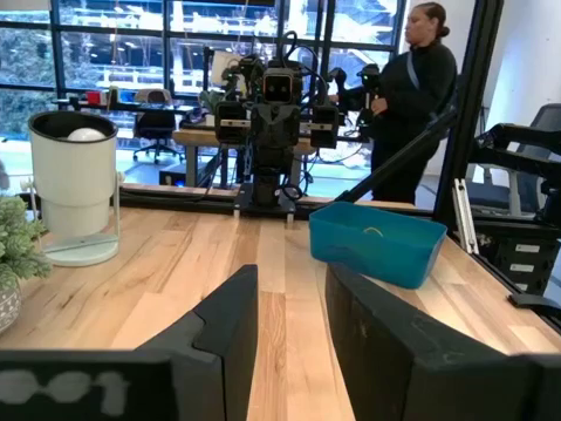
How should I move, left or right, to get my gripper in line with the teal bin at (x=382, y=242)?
right

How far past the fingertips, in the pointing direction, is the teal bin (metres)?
0.383 metres

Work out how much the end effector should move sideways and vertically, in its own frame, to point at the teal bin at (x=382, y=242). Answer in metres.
right by 0.155 metres, then down by 0.158 metres

